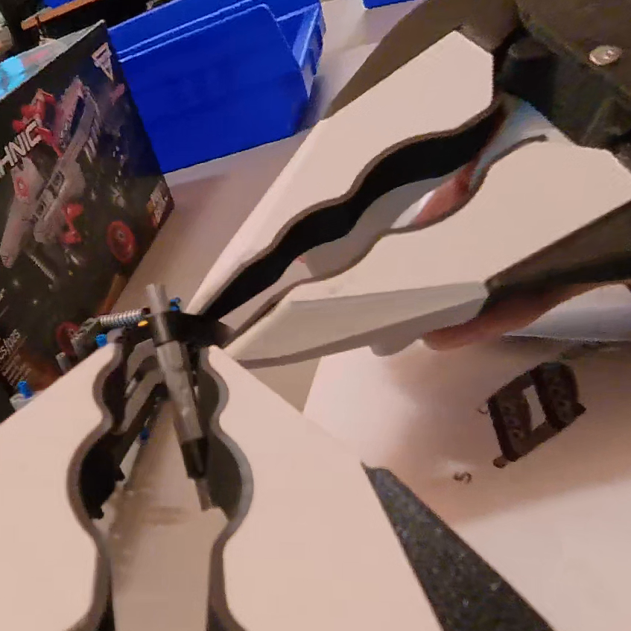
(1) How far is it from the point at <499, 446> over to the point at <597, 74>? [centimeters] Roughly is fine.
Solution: The point at <499, 446> and the point at <597, 74> are 11 centimetres apart.
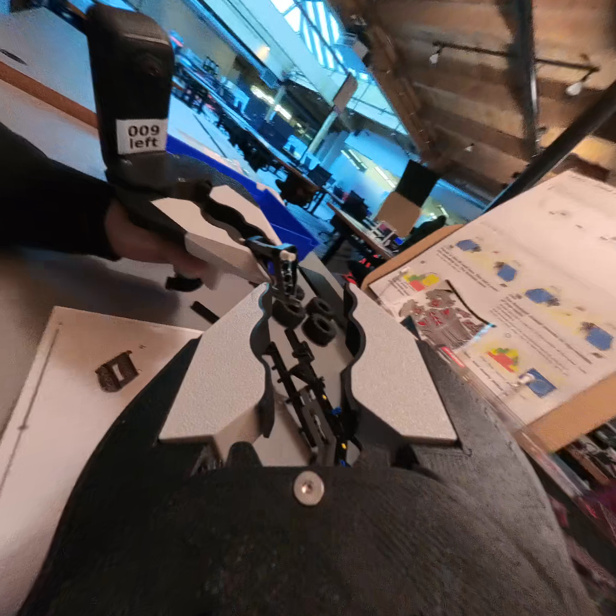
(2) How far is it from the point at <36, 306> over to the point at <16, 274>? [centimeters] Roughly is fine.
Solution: The point at <36, 306> and the point at <16, 274> are 4 centimetres apart.
